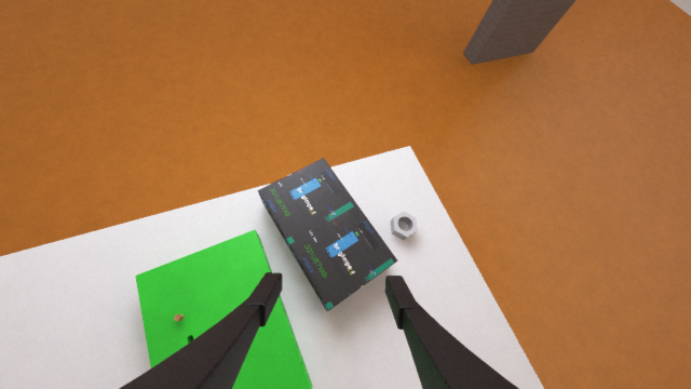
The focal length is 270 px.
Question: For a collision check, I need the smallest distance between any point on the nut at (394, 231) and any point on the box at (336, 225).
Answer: 3.0 centimetres

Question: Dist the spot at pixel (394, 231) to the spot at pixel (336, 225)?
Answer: 8.6 centimetres

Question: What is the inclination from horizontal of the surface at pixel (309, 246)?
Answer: 0°

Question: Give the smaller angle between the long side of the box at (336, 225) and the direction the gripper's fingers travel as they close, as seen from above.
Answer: 55°

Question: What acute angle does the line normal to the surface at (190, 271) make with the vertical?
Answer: 0°

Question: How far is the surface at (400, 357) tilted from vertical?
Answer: 90°

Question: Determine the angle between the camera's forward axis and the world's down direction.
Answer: 26°

